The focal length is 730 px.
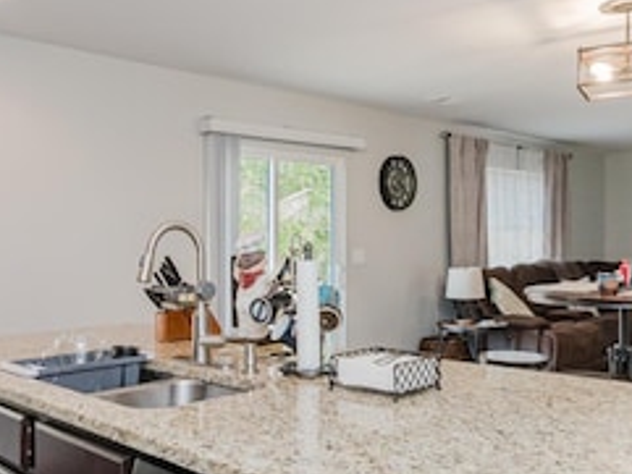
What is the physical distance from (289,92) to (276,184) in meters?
0.70

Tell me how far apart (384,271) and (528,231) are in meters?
2.66

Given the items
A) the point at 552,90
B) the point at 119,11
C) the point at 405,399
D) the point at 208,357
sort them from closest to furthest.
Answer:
the point at 405,399
the point at 208,357
the point at 119,11
the point at 552,90

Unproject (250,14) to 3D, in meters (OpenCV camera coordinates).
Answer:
(-0.35, -1.12, 3.69)

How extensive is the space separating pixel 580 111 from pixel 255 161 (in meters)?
3.19

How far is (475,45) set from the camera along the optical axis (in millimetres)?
4483

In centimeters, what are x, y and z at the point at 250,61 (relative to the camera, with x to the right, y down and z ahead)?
(-44, -111, 463)

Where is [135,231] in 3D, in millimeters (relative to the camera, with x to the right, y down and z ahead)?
(-1149, -32, 4472)

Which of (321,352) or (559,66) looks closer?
(321,352)

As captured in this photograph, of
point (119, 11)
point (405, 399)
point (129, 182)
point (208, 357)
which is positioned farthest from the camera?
point (129, 182)

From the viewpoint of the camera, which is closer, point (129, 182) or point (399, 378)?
point (399, 378)

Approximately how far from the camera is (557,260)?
873cm

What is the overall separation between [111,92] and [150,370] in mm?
2514

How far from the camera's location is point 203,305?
7.72 feet

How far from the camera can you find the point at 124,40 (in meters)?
4.01

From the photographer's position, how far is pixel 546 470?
4.12ft

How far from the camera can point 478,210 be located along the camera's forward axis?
295 inches

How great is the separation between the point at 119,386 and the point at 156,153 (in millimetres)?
2495

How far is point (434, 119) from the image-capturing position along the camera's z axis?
7049 millimetres

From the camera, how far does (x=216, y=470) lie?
1.24 meters

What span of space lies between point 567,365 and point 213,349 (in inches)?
173

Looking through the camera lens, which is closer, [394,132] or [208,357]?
[208,357]

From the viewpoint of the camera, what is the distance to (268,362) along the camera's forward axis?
7.42 feet
